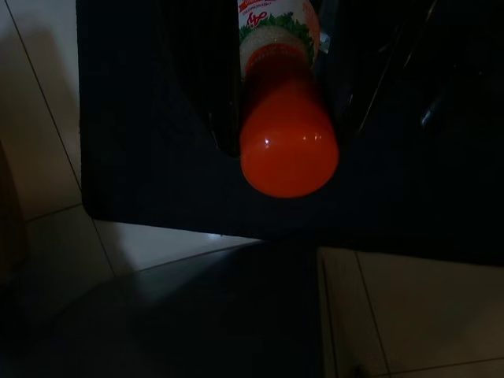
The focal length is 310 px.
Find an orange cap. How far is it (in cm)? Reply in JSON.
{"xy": [287, 139], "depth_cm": 6.9}
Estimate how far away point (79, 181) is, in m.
0.753
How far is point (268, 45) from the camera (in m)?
0.102
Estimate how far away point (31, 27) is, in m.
0.679
